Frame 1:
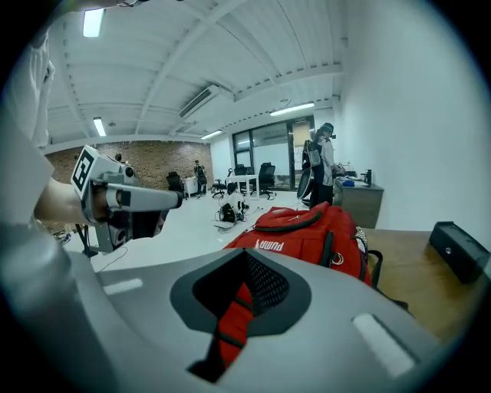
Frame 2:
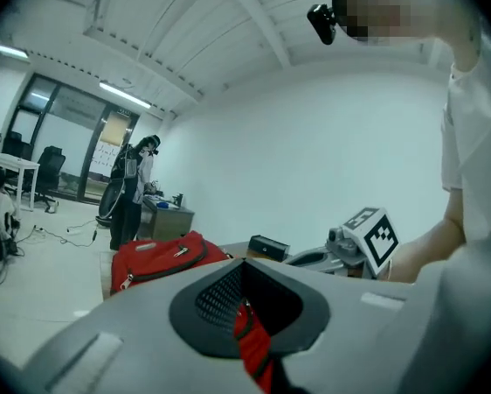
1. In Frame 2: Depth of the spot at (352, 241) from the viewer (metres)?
Roughly 0.16 meters.
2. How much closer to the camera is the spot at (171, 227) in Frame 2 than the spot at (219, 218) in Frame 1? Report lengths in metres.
0.79 meters.
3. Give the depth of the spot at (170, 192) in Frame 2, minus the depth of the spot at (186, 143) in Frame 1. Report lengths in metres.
-2.50 meters.
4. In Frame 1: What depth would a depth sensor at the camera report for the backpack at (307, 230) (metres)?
Roughly 0.24 meters.
